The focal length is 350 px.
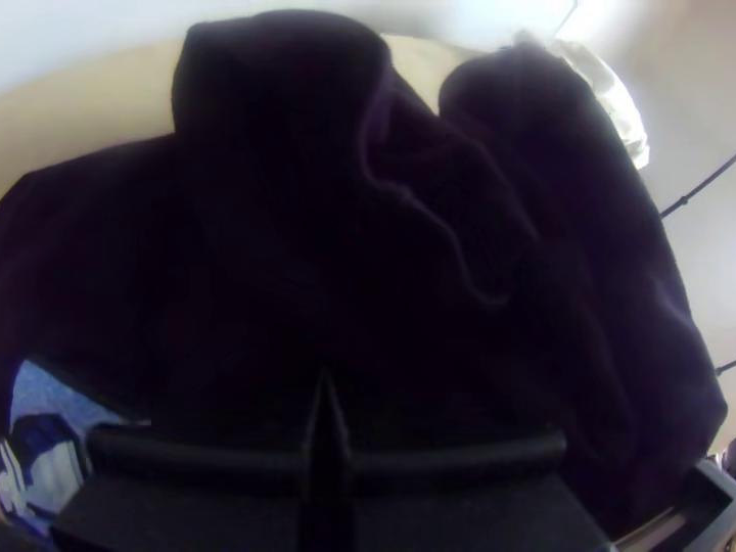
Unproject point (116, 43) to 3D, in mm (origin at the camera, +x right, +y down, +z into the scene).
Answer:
(-273, -271, 256)

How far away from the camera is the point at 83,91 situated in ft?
0.55

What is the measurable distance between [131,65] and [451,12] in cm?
54.9

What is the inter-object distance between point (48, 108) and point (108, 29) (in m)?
0.18

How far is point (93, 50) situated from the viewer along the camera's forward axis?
9.53 inches

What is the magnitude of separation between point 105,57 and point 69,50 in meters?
0.13

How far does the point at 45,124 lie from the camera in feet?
0.48

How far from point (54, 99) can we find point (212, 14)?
240mm

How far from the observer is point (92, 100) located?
0.553ft

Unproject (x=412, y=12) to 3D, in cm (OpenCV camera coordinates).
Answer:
(8.9, -43.5, 46.4)

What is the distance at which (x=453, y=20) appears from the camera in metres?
0.52

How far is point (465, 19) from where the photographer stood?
52.4 cm

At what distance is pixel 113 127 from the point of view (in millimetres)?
168

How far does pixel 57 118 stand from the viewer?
0.501 ft

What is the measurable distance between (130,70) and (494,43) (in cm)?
72.6

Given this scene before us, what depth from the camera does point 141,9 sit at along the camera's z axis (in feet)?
0.79

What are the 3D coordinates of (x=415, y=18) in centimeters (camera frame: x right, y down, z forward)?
(9.6, -43.5, 48.0)
